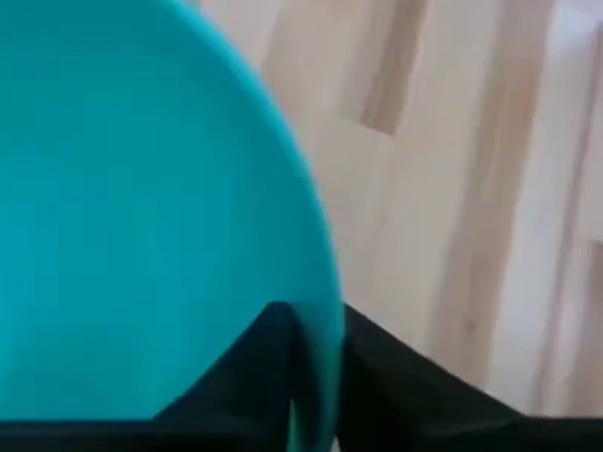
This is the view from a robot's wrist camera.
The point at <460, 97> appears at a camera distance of 32.0 centimetres.
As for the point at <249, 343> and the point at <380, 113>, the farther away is the point at <380, 113>.
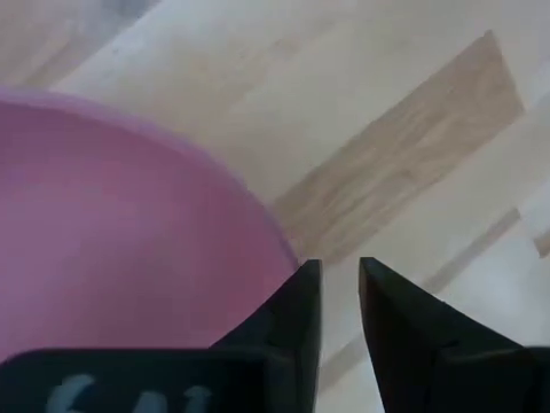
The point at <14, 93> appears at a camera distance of 13.7 centimetres.
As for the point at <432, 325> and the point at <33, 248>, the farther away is the point at <33, 248>.
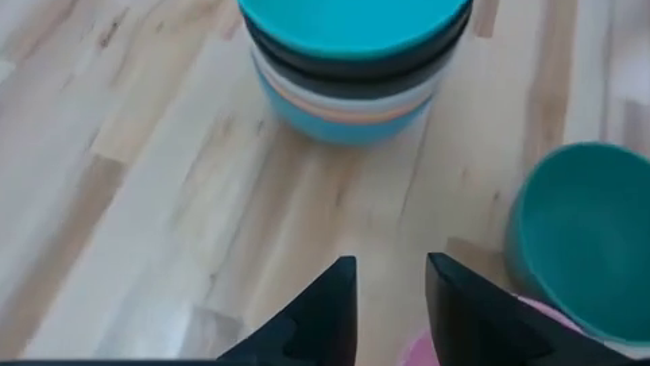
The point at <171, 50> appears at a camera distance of 41.2 centimetres.
